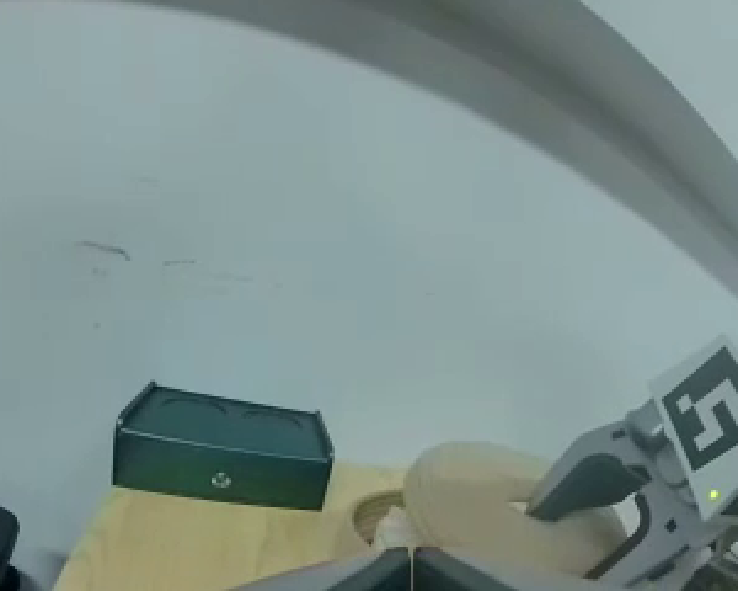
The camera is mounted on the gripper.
1. What distance separates the spot at (714, 444) from the camera?
13.2 centimetres
2. Give me the depth of the spot at (355, 313).
53.1 centimetres
3. Please tell me the depth of the spot at (367, 486) as seen from the camera.
48.2 centimetres
4. camera distance: the spot at (699, 92) less than the spot at (175, 584)?
No
